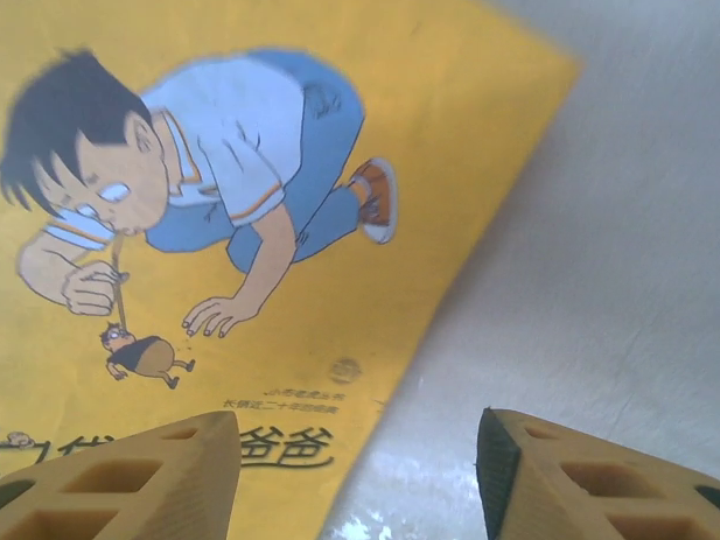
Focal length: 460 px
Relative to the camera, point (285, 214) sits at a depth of 0.121 metres.
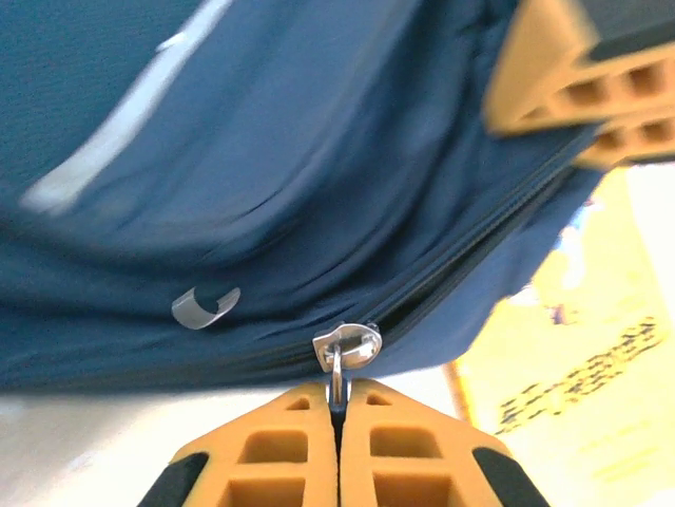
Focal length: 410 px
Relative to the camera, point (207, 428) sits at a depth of 0.163 metres.
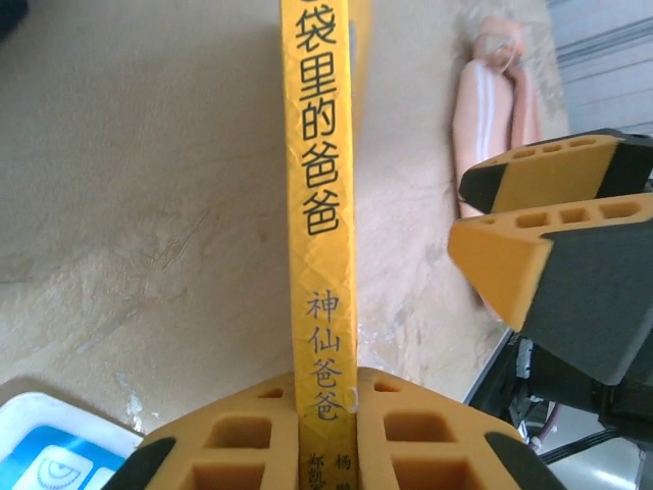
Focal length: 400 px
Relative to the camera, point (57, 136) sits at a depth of 0.137 metres.
